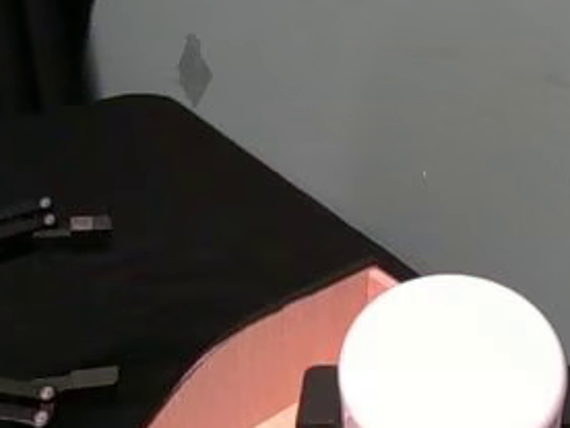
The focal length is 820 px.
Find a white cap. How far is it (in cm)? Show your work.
Pixel: (455, 400)
Edge pixels: (341, 409), (562, 409)
Size in pixels = 562 - 341 = 221 px
Actual size ≈ 3.2 cm
Distance from the camera = focal length · actual size / size in pixels = 820 · 3.2 / 221 = 11.9 cm
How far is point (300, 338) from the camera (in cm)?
34.8
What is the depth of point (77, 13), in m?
0.976
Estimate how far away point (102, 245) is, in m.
0.380
